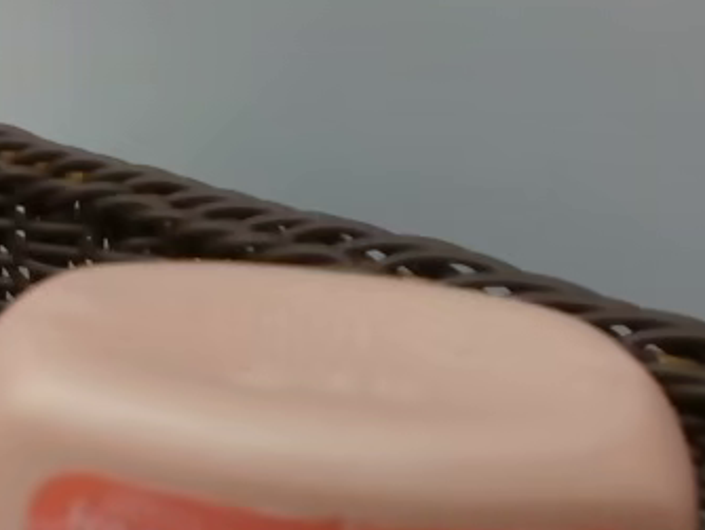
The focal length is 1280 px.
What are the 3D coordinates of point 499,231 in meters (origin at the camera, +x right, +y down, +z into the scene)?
(0.044, -0.010, 0.392)

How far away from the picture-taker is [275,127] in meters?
0.41

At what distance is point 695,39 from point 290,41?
11.9 centimetres

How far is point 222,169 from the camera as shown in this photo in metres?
0.43

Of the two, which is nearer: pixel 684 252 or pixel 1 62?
pixel 684 252

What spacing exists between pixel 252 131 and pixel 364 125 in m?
0.04

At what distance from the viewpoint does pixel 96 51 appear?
43.0cm

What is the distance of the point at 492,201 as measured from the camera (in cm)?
38.7

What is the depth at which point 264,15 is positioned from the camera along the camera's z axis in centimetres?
38.9

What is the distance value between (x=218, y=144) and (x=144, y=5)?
0.165 feet

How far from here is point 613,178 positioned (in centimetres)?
36.4

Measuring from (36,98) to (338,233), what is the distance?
23.0 cm

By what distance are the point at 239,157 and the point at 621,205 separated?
0.417ft

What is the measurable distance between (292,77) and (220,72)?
0.087ft

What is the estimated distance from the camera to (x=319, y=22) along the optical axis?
38.1 centimetres

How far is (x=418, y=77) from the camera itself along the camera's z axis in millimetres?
375

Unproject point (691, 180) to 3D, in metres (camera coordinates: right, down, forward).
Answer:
(0.089, -0.022, 0.353)

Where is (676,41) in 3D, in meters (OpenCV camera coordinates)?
(0.080, -0.055, 0.334)

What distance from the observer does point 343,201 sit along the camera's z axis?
414mm
